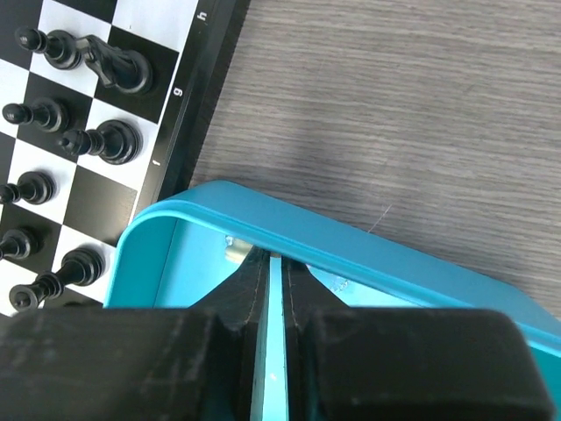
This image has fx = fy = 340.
camera-to-point (22, 134) minus camera-to-point (75, 391)? Report lengths in centimetres.

12.9 cm

Find the distance between point (60, 77) and the camera. Report lengths in centimetres.

15.0 cm

Q: distance between point (302, 176) and point (405, 241)? Report lengths in centimetres.

5.8 cm

Depth to point (432, 200), please. Report lengths in centimetres.

15.8 cm

How far from the camera would you say point (405, 241) is? Report lengths in centimetres.

16.4 cm

Give me the range from the camera to point (302, 176). Report lengths in centimetres.

16.3 cm

camera to point (385, 82) distance pls
Report lengths in centimetres.

15.0 cm

How far would I have to move to get from point (22, 134) to point (432, 200) in a straight line? Report lengths in centimetres.

19.3 cm

